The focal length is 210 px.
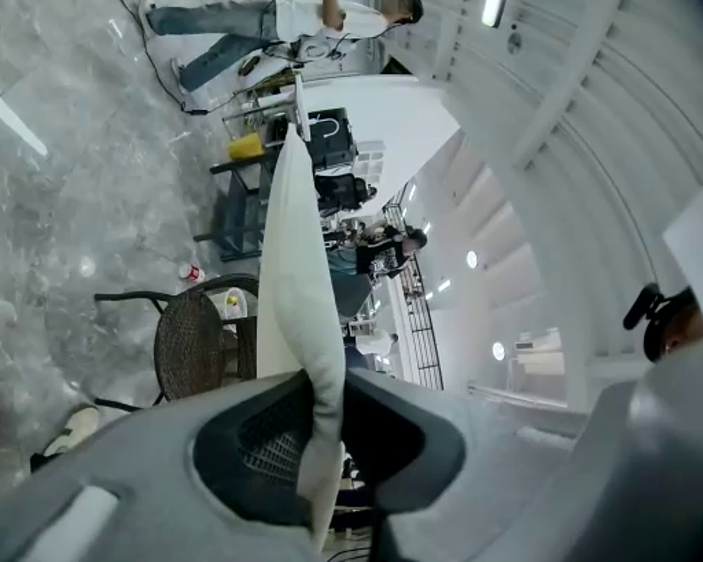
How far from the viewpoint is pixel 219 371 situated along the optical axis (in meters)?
0.666

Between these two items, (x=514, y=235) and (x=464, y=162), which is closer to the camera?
(x=514, y=235)

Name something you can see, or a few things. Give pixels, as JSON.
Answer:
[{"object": "cushion", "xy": [289, 237]}]

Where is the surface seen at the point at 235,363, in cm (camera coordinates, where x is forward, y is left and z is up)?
(80.7, 50.6, -37.5)

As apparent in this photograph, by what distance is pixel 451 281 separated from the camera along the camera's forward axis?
22.879 feet

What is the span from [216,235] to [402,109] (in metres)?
3.269

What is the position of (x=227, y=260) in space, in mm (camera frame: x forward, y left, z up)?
(1431, 960, 154)

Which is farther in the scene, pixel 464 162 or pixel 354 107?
pixel 464 162

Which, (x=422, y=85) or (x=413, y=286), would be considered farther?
(x=413, y=286)

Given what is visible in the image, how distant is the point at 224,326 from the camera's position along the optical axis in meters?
0.828

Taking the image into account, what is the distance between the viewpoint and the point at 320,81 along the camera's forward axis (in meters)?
1.895

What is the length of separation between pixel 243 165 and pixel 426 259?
7661 mm

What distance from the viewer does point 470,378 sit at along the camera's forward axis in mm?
6146

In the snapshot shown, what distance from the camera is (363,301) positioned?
1413 mm

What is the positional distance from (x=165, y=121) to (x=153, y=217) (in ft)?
2.094

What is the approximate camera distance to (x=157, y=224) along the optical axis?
0.771m

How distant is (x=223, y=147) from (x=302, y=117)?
0.824 metres

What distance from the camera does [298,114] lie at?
64.45 inches
